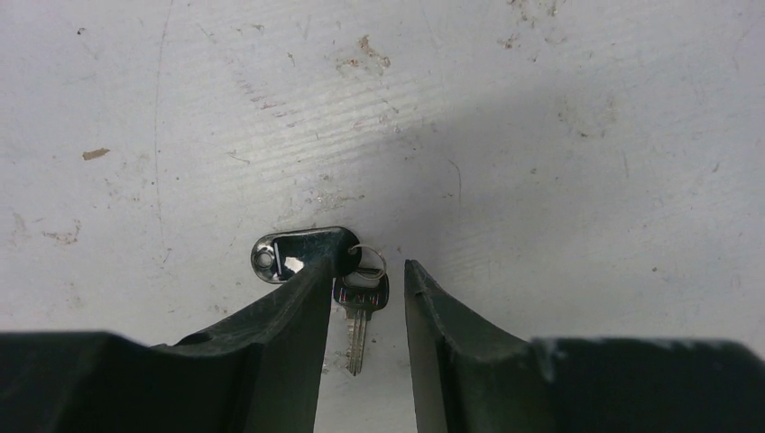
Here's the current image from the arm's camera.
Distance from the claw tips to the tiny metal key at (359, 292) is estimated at 0.025 meters.
